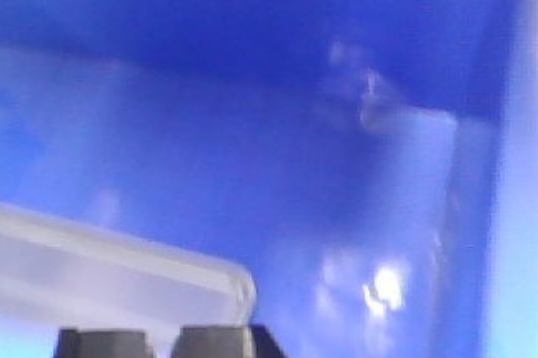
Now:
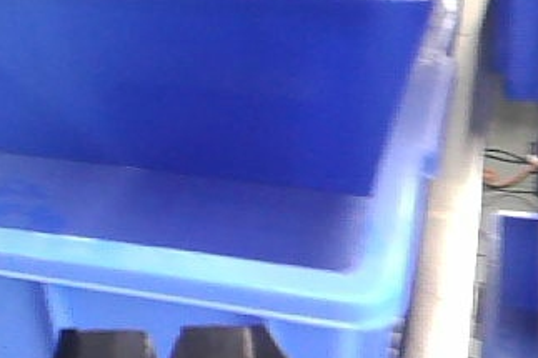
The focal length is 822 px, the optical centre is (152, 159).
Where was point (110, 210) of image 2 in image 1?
[97, 131]
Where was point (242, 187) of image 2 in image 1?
[260, 100]
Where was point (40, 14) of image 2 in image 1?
out of view
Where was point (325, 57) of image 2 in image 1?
out of view
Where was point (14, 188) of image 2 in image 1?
out of view
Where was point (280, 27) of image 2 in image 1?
out of view
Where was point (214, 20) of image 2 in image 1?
out of view
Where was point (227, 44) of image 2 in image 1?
out of view
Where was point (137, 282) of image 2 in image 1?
out of view
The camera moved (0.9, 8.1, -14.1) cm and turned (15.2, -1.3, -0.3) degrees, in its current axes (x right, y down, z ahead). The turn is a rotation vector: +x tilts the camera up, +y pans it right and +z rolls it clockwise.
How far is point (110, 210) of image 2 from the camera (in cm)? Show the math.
Same point in image 1: (97, 131)
Lens distortion: small
Corrected for the turn = (97, 131) rotated by (-15.2, 1.3, 0.3) degrees = (114, 352)
Shift in y = 352 - 210 = 142 px
Pixels from centre = 352 - 159 = 193 px
Depth = (focal length * move down - pixels from centre * move ahead) / shift = (822 * 8.1 - 193 * (-14.1)) / 142 = (6658.2 - (-2721.3)) / 142 = 9379.5 / 142 = 66.1 cm
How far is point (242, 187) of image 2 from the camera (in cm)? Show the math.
Same point in image 1: (260, 100)
Lens distortion: small
Corrected for the turn = (260, 100) rotated by (-15.2, 1.3, 0.3) degrees = (281, 321)
Shift in y = 321 - 187 = 134 px
Pixels from centre = 321 - 159 = 162 px
Depth = (focal length * move down - pixels from centre * move ahead) / shift = (822 * 8.1 - 162 * (-14.1)) / 134 = (6658.2 - (-2284.2)) / 134 = 8942.4 / 134 = 66.7 cm
